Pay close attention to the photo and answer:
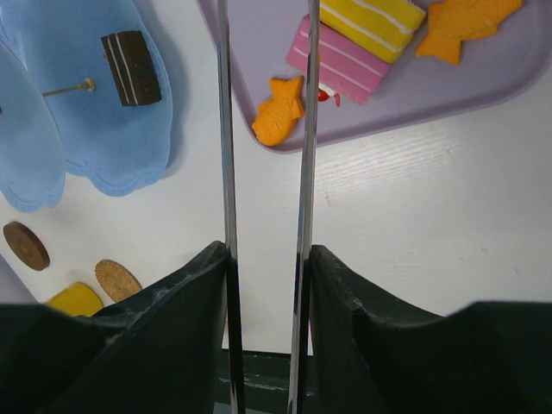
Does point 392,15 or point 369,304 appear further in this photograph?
point 392,15

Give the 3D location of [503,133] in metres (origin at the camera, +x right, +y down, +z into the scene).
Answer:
(0.158, -0.049, 0.231)

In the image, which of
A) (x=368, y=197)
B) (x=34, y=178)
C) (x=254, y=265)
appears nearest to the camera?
(x=368, y=197)

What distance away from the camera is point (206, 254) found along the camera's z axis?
118 millimetres

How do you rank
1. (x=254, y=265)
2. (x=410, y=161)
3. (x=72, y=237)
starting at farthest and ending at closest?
1. (x=72, y=237)
2. (x=254, y=265)
3. (x=410, y=161)

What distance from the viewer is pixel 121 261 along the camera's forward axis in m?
0.54

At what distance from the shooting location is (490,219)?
0.859 ft

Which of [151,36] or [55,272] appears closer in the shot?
[151,36]

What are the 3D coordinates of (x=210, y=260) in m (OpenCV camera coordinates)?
(-0.021, 0.019, 0.112)

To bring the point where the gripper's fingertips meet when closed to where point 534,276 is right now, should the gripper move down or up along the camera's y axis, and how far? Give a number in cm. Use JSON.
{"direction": "down", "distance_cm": 3.9}

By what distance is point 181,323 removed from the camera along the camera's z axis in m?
0.07

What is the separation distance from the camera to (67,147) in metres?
0.43

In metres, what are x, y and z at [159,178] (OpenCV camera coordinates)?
(-0.126, -0.029, 0.373)

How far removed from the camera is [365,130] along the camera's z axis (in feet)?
0.88

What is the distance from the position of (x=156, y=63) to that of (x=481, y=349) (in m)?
0.34

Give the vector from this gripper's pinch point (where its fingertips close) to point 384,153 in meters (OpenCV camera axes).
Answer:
(0.092, -0.060, 0.125)

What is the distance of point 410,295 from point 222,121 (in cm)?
24.7

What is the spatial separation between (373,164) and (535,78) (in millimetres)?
117

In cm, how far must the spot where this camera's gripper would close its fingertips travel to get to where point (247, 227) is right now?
23.1

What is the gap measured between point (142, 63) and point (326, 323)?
0.997 feet

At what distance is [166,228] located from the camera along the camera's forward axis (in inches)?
17.45

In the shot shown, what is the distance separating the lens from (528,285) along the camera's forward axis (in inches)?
10.77

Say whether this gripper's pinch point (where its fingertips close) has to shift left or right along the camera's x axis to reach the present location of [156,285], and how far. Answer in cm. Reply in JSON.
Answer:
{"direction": "left", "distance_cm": 2.9}

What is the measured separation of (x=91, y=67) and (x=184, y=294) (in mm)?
371

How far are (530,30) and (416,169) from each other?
110mm

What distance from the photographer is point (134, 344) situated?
4.7 centimetres
